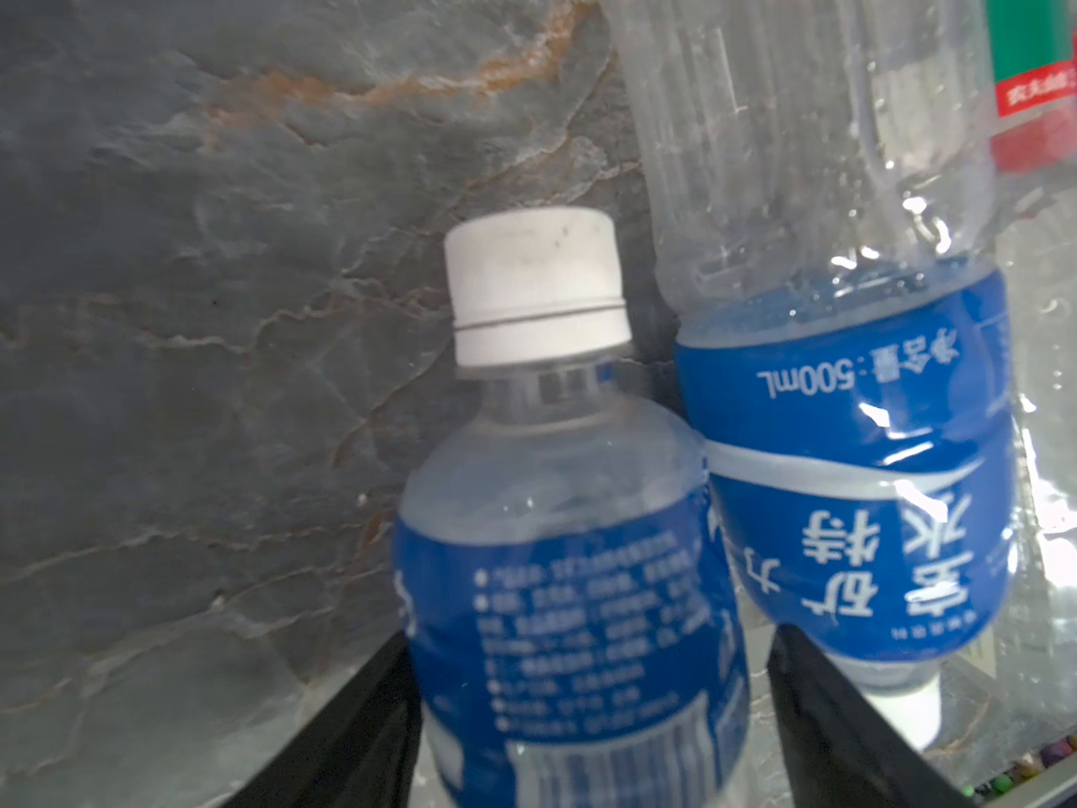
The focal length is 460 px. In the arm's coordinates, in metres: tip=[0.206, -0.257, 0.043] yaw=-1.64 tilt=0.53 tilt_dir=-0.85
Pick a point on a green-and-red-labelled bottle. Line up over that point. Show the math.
Green-and-red-labelled bottle: at (1032, 77)
Spot straight below the gripper: (584, 660)
Error right in the picture ≈ 0.106 m
Error up in the picture ≈ 0.120 m
Picture right, in the arm's axes = (cos(yaw), sin(yaw)) = (cos(-1.64), sin(-1.64)) = (-0.069, -0.998)
Picture up, in the arm's axes = (-sin(yaw), cos(yaw)) = (0.998, -0.069)
Move = error right × picture right + error up × picture up = 0.106 × (-0.069, -0.998) + 0.120 × (0.998, -0.069) = (0.112, -0.114) m
New position = tip + move = (0.206, -0.257) + (0.112, -0.114) = (0.318, -0.371) m
Length of the move = √(0.112² + (-0.114)²) = 0.160 m
Lined up to begin with (within 0.02 m)? 0.160 ≥ 0.02, so no
